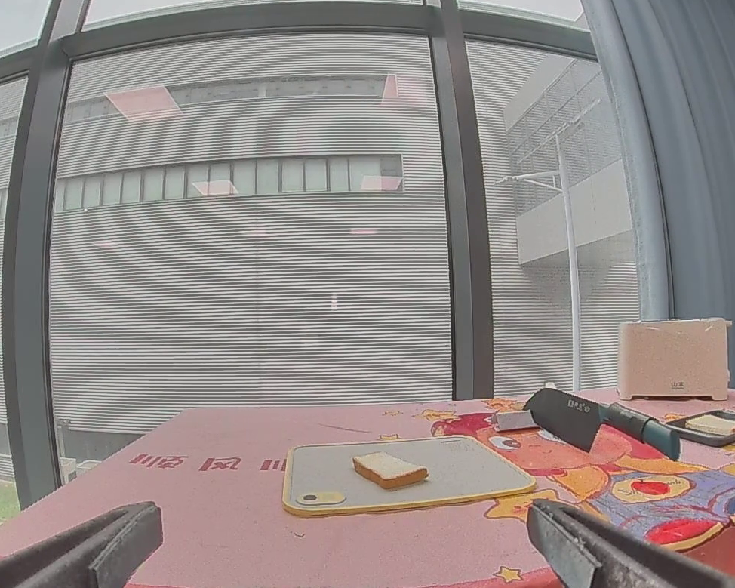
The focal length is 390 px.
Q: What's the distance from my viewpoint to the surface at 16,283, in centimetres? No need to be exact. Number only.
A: 99
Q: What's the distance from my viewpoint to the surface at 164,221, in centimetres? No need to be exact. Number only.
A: 117
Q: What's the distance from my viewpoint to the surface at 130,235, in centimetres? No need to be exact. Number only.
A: 116
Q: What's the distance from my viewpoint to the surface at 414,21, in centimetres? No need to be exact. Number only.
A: 128
